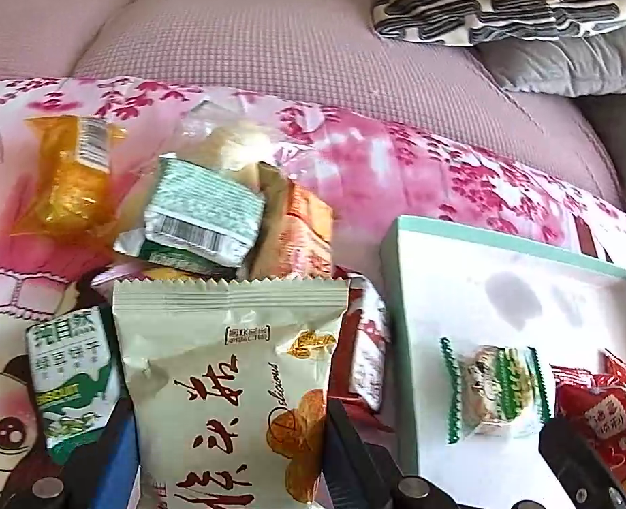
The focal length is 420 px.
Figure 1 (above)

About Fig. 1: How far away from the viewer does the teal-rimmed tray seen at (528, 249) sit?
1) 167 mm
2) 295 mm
2)
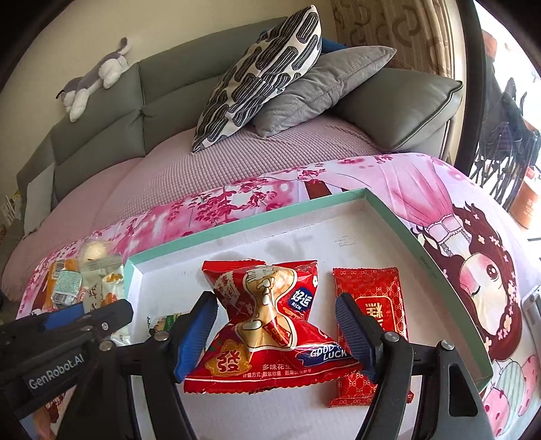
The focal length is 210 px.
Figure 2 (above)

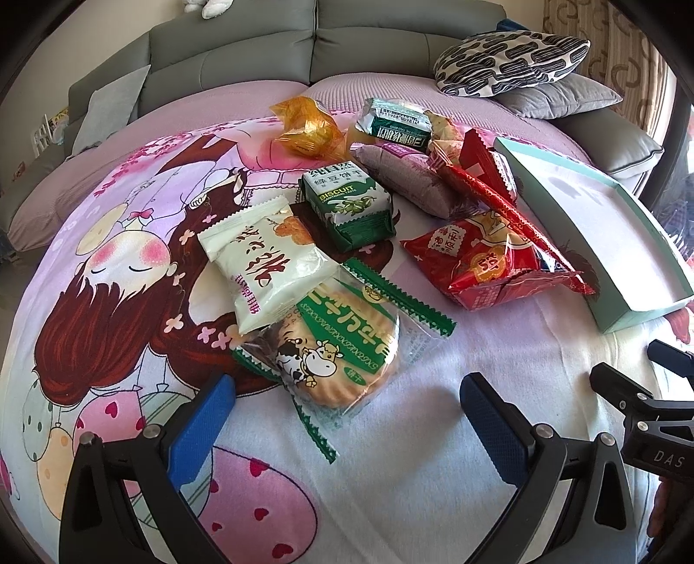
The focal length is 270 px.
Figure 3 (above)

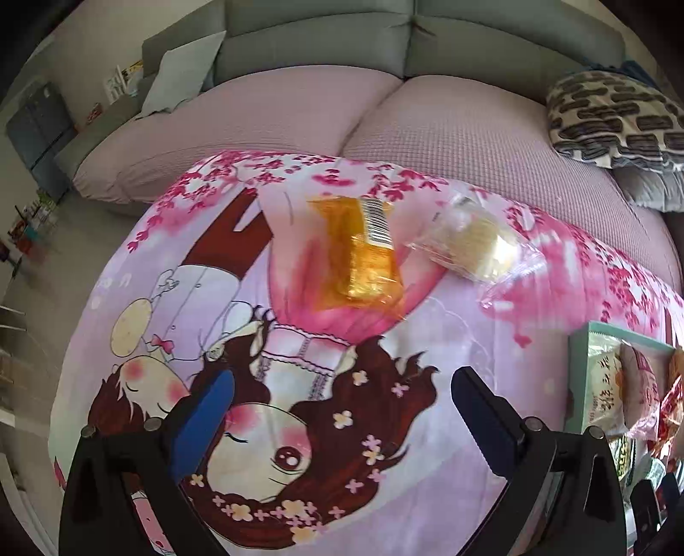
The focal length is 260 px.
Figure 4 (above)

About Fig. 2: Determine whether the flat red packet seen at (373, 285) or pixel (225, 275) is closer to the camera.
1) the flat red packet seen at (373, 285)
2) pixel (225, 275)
2)
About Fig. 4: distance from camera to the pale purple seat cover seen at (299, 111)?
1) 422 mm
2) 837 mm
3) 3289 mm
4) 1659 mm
1)
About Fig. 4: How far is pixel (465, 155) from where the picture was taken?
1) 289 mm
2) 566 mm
1)
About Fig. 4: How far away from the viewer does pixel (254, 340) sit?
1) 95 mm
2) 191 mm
2)
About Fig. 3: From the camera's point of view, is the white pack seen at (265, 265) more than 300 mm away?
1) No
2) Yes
1)
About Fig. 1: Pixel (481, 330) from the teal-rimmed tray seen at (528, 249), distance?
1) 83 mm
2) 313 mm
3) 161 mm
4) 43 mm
1)
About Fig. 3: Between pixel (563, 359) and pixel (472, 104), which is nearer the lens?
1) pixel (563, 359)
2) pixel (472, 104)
1)
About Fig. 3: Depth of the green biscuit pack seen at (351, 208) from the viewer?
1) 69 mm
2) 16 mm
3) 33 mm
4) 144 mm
4)
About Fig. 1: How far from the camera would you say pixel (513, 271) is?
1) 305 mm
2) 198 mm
1)
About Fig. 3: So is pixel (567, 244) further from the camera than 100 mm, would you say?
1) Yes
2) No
1)
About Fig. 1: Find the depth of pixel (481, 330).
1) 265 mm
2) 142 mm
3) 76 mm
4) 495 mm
1)
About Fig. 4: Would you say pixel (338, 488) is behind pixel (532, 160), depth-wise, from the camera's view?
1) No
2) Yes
1)
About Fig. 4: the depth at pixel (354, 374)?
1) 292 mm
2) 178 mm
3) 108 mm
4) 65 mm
2)
